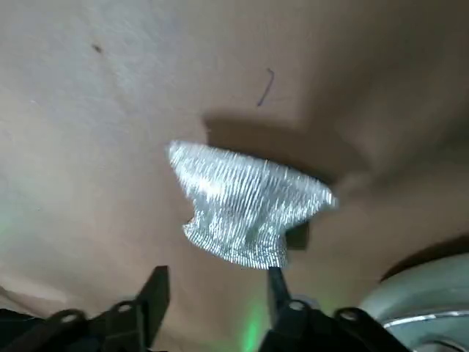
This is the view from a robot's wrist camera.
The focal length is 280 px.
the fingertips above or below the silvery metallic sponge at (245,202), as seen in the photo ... Below.
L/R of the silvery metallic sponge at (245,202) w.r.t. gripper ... Right.
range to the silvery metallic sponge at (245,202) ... 153 mm.
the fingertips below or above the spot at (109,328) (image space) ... Above.
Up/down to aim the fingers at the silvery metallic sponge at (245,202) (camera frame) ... Up.
